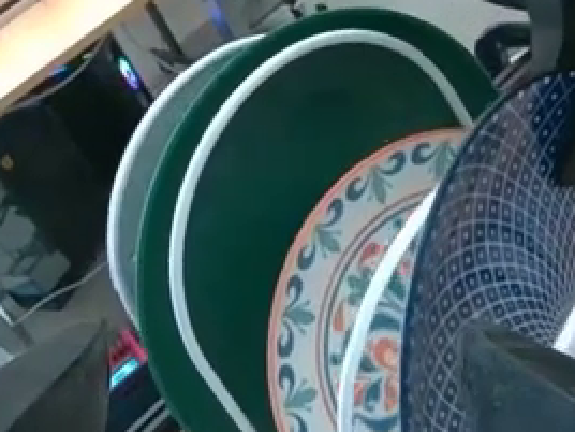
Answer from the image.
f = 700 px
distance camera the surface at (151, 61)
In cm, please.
311.9 centimeters.
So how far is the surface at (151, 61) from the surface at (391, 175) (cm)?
296.1 centimeters.
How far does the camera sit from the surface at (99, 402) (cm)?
9.6 centimeters.
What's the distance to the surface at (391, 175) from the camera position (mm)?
316 millimeters.
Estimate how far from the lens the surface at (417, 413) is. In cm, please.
21.9 centimeters.
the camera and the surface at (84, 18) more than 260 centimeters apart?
No.
